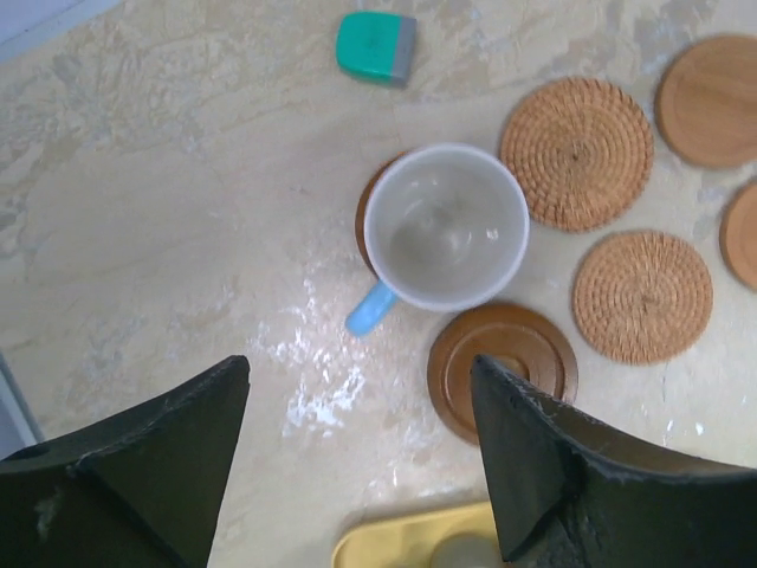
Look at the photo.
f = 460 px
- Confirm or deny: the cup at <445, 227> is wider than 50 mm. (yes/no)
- yes
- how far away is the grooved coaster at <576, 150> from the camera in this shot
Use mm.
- The grooved coaster at <576, 150> sits about 327 mm away.
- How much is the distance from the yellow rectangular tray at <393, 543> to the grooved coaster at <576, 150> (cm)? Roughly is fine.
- I get 33 cm.
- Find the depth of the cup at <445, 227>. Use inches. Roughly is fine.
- I'd estimate 13 in.
